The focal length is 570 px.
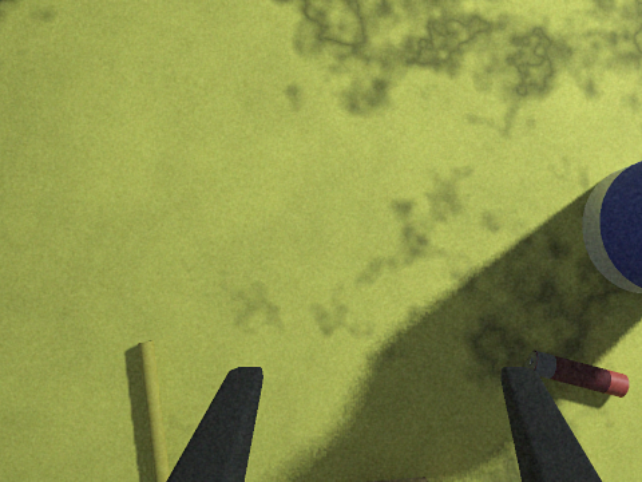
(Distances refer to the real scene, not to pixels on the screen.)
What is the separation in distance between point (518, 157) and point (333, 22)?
10.5 cm

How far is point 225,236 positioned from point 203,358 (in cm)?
5.2

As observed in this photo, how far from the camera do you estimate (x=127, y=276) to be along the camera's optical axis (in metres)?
0.243

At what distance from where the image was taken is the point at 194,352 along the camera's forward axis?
9.53 inches

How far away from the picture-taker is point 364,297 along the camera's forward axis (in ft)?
0.816

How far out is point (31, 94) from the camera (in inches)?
9.77

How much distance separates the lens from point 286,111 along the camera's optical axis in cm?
25.4

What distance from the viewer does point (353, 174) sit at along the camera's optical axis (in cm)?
25.4

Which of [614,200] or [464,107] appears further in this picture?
[464,107]

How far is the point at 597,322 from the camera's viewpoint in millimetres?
254

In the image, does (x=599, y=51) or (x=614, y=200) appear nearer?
(x=614, y=200)

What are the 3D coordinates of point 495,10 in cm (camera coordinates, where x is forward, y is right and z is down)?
(26.6, 8.3, -11.0)

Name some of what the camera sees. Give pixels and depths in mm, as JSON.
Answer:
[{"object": "battery", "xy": [578, 374], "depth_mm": 241}]

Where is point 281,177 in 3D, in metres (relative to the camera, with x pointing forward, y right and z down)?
(0.251, -0.017, -0.028)

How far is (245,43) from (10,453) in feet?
0.642

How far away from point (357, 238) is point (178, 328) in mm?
85

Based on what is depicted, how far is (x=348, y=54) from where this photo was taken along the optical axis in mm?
259
